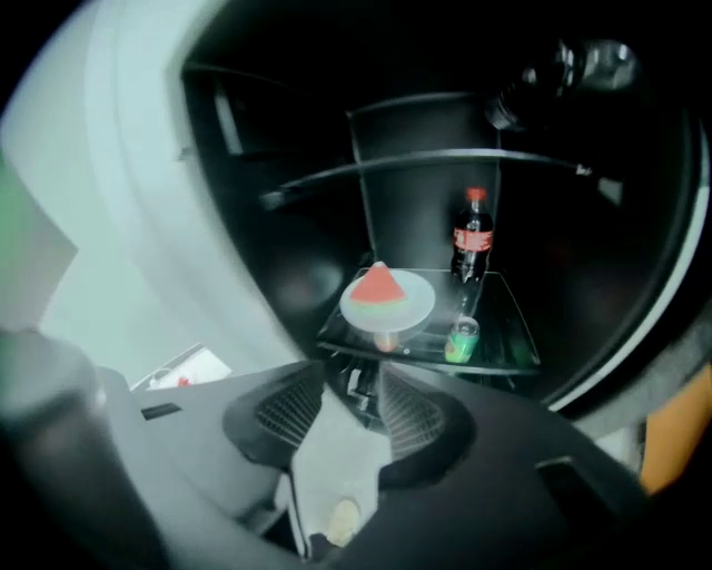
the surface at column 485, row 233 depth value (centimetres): 22
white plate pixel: column 417, row 303
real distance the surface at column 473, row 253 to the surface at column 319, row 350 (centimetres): 31
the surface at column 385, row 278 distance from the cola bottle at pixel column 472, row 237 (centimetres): 15
